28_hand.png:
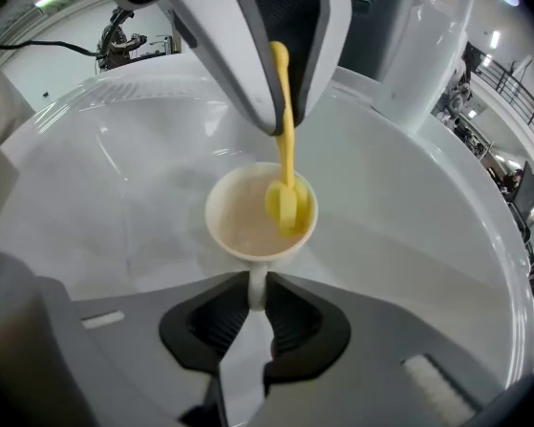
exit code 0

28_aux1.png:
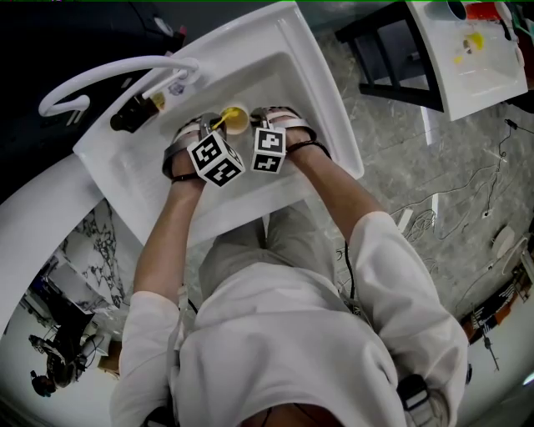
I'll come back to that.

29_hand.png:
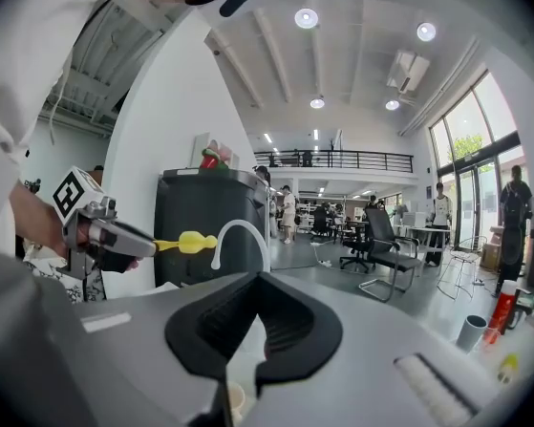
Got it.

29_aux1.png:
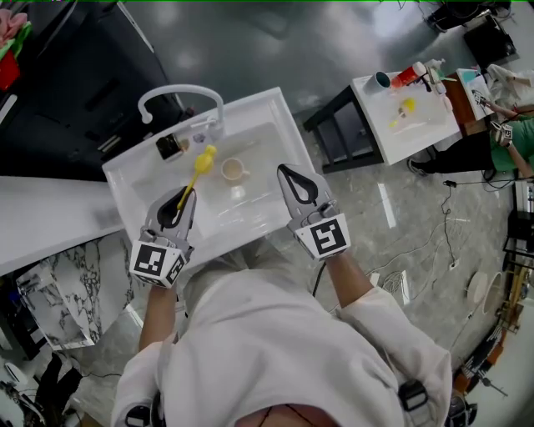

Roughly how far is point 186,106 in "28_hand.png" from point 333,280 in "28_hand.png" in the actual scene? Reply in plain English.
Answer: approx 32.0 centimeters
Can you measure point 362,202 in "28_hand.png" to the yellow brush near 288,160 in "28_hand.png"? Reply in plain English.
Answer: approx 9.6 centimeters
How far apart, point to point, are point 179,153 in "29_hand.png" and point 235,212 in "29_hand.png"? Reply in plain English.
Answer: That's roughly 120.9 centimeters.
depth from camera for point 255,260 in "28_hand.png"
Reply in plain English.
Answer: Depth: 9.9 centimeters.
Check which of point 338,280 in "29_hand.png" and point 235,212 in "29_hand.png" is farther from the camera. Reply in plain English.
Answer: point 338,280 in "29_hand.png"
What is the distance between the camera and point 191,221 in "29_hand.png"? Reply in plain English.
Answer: Looks like 62.0 centimeters.
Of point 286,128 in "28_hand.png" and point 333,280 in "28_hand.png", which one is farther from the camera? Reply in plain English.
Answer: The farther one is point 333,280 in "28_hand.png".
